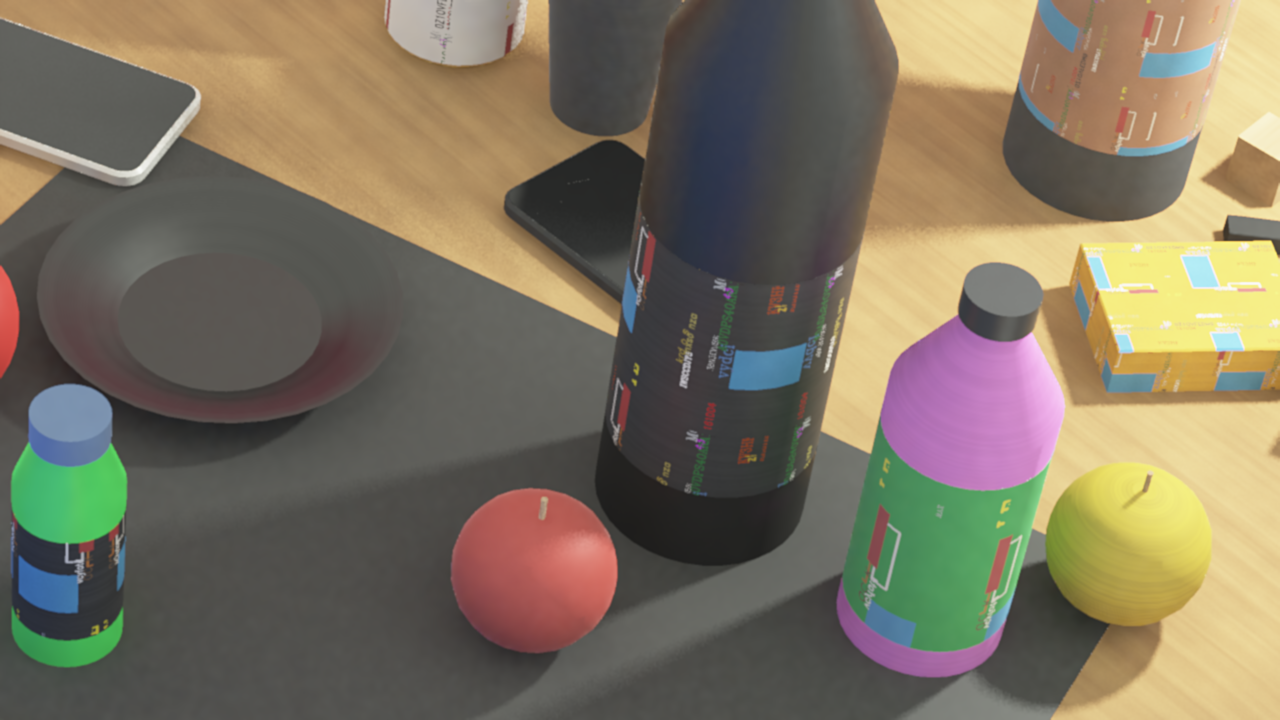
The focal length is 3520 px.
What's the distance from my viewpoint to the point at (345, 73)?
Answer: Around 1.64 m
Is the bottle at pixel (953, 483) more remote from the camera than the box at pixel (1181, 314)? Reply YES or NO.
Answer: NO
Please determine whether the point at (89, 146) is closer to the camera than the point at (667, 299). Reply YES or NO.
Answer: NO
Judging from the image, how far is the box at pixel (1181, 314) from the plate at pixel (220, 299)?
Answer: Around 0.42 m
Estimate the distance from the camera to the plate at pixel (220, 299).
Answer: Around 1.51 m
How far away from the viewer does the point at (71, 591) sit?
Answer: Around 1.32 m
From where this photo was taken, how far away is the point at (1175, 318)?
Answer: Around 1.54 m
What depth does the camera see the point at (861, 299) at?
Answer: Around 1.57 m
